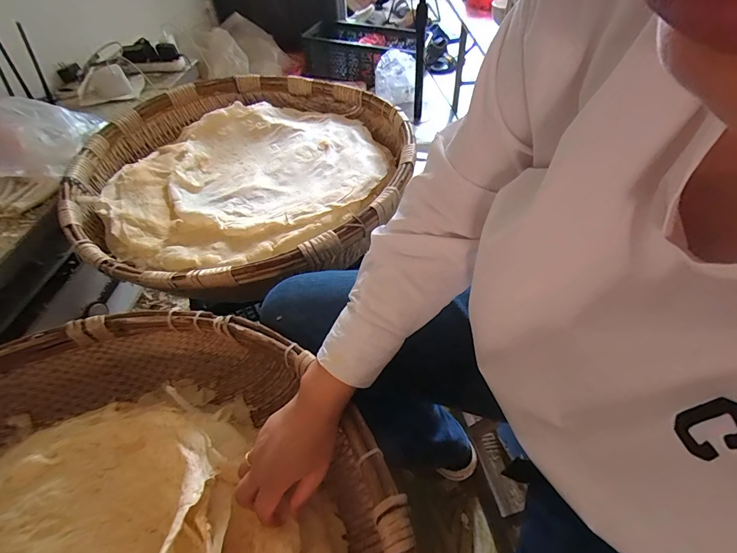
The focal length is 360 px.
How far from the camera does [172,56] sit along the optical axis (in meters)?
1.13

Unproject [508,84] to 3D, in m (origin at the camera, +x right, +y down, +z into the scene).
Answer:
(0.098, -0.135, 0.256)

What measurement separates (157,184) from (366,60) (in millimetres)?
1687

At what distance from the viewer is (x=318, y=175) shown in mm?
769

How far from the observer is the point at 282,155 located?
2.733 feet

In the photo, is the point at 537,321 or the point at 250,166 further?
the point at 250,166

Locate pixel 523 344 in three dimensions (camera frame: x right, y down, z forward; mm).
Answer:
(127, 56, 299)

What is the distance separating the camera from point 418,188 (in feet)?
1.15

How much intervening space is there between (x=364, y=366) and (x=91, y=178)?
73.7cm

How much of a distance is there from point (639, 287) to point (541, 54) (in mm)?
151

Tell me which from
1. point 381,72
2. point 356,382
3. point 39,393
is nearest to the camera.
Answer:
point 356,382

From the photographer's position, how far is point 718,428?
0.17 meters

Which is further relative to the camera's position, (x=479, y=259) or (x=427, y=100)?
(x=427, y=100)

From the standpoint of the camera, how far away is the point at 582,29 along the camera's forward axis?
196 mm

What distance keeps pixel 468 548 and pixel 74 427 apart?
25.97 inches

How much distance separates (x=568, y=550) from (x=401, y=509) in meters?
0.15

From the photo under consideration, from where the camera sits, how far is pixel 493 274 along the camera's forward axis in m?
0.27

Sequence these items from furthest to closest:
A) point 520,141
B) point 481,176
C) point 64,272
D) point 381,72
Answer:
point 381,72
point 64,272
point 481,176
point 520,141

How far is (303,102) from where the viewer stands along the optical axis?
1.01 metres

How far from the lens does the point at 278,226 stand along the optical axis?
634 mm

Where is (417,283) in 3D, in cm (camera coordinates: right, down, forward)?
(4.8, 0.7, 35.7)

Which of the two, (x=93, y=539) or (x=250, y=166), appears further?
(x=250, y=166)

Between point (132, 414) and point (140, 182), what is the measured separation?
449 mm
